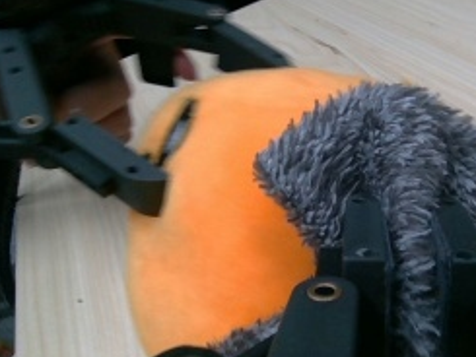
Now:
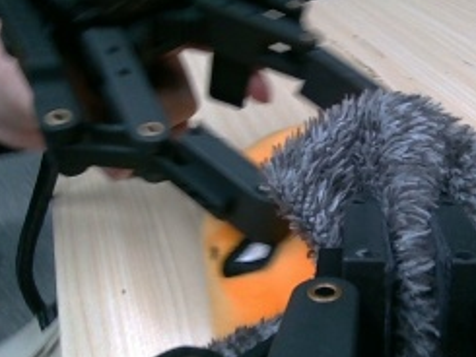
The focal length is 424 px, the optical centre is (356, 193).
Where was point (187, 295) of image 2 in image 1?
hidden
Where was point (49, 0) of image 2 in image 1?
moved
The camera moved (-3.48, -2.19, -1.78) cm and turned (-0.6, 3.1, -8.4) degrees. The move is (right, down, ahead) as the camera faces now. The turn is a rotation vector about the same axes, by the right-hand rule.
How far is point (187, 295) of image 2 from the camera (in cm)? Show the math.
In image 1: hidden, so can't triangulate
Estimated depth ≈ 22.2 cm
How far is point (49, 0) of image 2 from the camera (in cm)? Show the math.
In image 1: it moved, so can't triangulate
Estimated depth ≈ 13.9 cm
